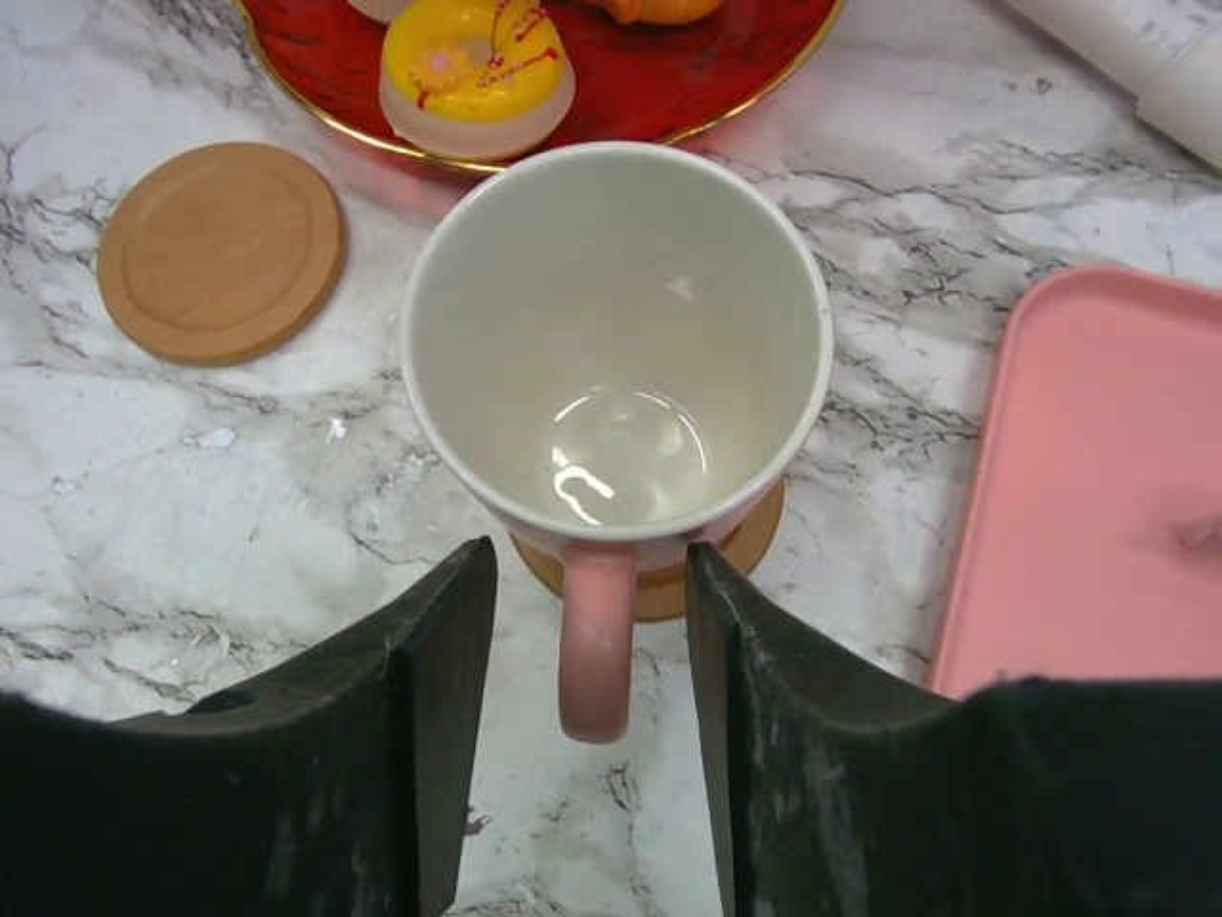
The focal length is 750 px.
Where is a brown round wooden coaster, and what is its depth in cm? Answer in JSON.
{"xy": [222, 249], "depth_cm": 26.9}
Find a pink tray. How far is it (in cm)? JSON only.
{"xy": [1079, 583], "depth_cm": 22.7}
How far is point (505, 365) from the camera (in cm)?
17.6
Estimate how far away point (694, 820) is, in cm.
21.6
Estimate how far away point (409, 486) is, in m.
0.25
